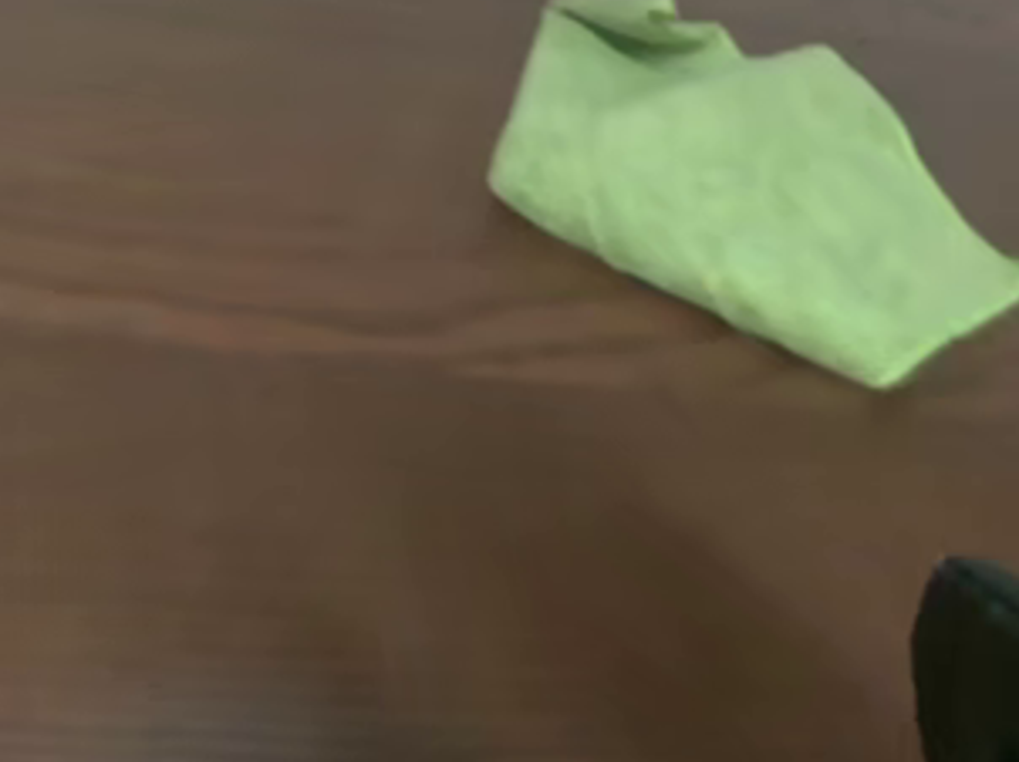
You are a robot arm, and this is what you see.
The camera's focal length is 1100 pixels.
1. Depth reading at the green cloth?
That's 40 centimeters.
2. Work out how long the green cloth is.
About 21 centimeters.
